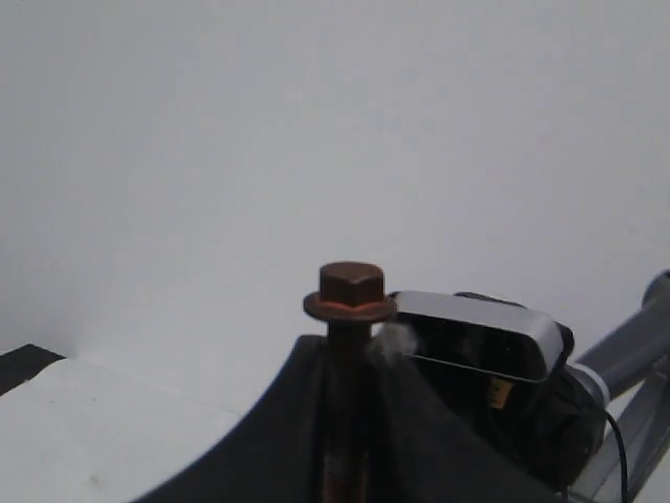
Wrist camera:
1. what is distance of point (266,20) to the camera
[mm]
~628 millimeters.
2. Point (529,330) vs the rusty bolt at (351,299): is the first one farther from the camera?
Yes.
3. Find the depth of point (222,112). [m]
~0.666 meters.
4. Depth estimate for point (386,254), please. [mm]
~661 millimeters.
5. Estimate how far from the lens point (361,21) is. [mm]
~605 millimeters.
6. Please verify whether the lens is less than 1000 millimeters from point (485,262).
Yes.
